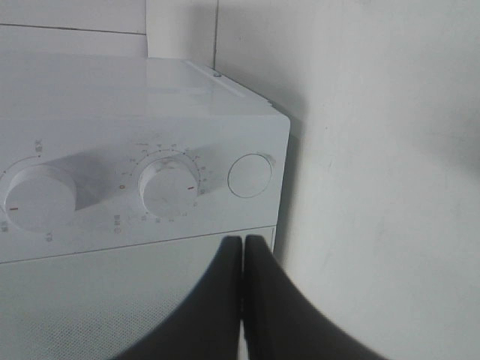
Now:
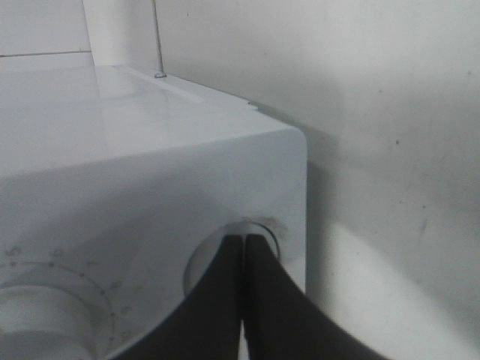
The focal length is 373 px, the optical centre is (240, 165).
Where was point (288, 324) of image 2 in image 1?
on the gripper
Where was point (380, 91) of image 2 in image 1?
[322, 106]
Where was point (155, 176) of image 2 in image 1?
[225, 127]
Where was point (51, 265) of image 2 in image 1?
[183, 154]
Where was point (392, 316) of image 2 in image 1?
[316, 205]
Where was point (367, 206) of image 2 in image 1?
[312, 156]
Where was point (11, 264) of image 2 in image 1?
[171, 150]
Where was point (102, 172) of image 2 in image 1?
[207, 122]
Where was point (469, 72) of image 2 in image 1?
[346, 104]
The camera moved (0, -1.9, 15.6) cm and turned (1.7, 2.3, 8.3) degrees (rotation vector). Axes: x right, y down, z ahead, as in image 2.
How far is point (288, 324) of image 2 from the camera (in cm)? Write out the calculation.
In image 1: it moves with the camera, so can't triangulate
Depth by eye ≈ 7.1 cm
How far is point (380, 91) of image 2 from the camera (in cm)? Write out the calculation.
In image 1: (322, 106)
Lens distortion: small
Corrected for the turn = (322, 106) rotated by (-1.7, -2.3, -8.3) degrees = (298, 108)
Shift in x = 298 − 380 = -82 px
Pixels from centre = 298 − 240 = 58 px
Depth = (focal length × move right − pixels from centre × move ahead) ÷ shift = (373 × 0 − 58 × 15.6) ÷ (-82) = (0 − 904.8) ÷ (-82) = -904.8 ÷ (-82) = 11.0 cm
